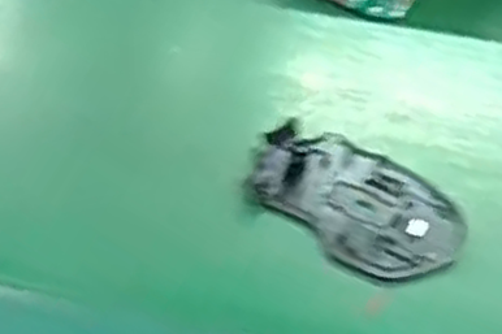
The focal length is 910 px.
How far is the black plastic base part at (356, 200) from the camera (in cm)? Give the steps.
Opposite edges: (252, 154), (459, 257)
Real span ≈ 12.5 cm
Span in the image = √((459 - 252)² + (257 - 154)²) = 231 px
Distance = focal length × real span / span in the image = 910 × 12.5 / 231 = 49.2 cm
